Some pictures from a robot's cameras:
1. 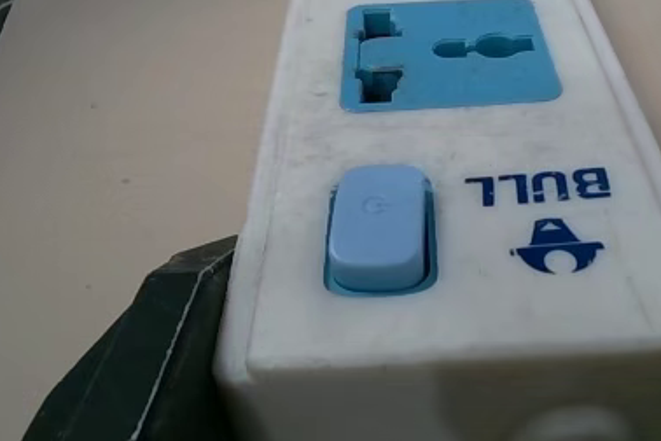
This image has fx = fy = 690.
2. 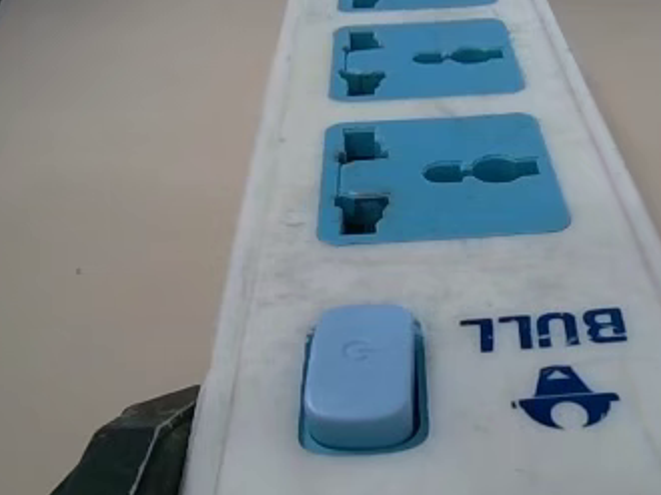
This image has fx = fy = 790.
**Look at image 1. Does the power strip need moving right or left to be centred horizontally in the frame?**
left

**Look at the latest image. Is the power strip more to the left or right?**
right

